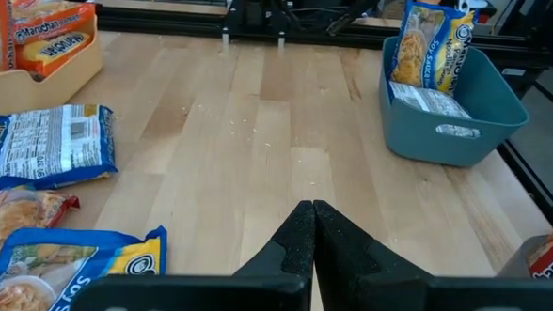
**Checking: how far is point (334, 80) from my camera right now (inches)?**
~20.0 inches

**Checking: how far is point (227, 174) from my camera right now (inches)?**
~13.5 inches

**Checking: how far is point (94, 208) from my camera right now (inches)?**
~11.9 inches

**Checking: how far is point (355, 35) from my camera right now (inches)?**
~23.8 inches

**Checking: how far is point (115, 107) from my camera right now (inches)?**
~16.6 inches

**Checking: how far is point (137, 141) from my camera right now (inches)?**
~14.7 inches

